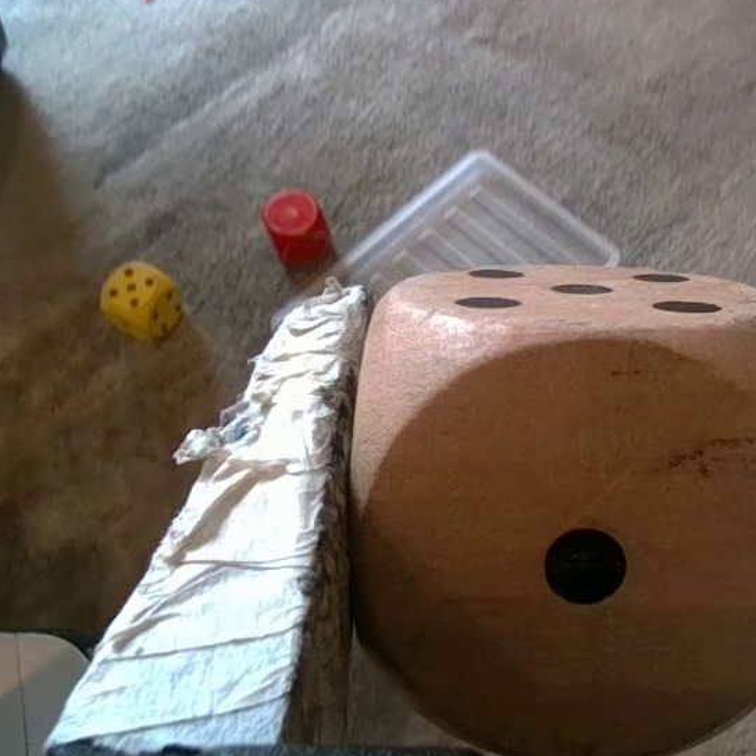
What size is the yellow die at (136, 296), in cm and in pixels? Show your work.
True span ≈ 7.1 cm
Edges: (112, 272), (171, 330)
Span in the image = √((171 - 112)² + (330 - 272)²) = 83 px
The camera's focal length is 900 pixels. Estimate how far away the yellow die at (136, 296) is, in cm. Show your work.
Depth = focal length × true span / span in the image = 900 × 7.1 / 83 = 77.0 cm
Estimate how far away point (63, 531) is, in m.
0.742
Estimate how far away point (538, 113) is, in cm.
92.9
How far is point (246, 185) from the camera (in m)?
0.888
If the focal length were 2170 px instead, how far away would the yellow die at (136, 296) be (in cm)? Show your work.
Depth = focal length × true span / span in the image = 2170 × 7.1 / 83 = 185.6 cm
